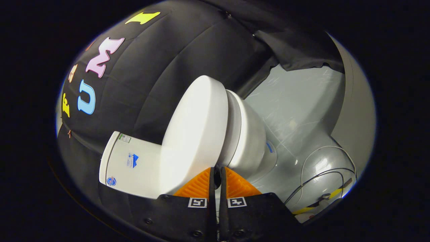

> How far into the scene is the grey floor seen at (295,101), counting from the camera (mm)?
544
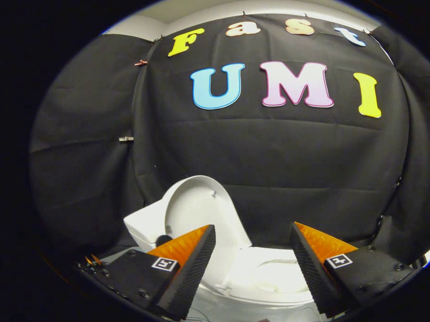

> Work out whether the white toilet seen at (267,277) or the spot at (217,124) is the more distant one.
spot at (217,124)
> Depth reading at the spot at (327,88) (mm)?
543
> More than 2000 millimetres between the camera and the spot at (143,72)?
No.
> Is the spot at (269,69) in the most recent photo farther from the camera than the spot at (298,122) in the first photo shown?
Yes.
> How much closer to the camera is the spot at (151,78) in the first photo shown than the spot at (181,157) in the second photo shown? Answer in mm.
371
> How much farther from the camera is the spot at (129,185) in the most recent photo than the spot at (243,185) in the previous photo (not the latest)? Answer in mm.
915
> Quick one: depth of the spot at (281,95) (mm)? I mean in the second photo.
653
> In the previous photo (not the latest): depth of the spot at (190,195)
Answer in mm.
80
